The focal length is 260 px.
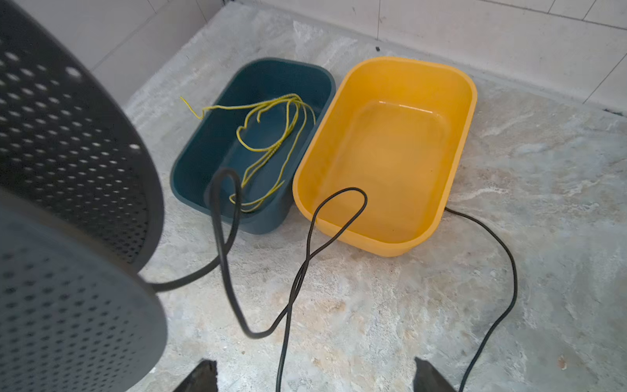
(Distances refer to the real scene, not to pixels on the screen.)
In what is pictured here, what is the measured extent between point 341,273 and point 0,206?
11.60 inches

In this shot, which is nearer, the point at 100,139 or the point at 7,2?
the point at 7,2

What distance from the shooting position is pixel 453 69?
0.344 metres

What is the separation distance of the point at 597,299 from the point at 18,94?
440 millimetres

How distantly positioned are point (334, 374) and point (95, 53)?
681mm

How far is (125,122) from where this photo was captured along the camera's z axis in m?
0.106

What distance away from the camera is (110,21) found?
544 millimetres

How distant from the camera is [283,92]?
17.74 inches

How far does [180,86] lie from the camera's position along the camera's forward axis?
54.0cm

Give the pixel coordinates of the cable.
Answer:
(308,257)

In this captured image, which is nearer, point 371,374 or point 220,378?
point 371,374

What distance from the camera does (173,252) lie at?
1.213ft

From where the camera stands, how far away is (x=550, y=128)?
35.9 cm

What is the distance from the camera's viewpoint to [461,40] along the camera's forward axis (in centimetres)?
44.0

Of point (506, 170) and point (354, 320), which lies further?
point (506, 170)

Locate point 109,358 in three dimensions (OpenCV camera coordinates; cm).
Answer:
(-8.1, 6.0, 9.8)

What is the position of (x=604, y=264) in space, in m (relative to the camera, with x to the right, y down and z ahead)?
(0.308, 0.068, 0.273)

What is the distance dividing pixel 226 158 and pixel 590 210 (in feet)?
1.561
